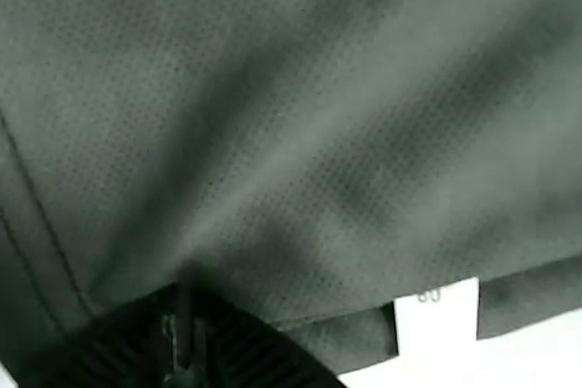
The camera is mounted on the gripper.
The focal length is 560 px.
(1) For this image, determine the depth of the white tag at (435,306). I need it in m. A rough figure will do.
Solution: 0.13 m
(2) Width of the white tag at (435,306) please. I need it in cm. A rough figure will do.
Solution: 2 cm
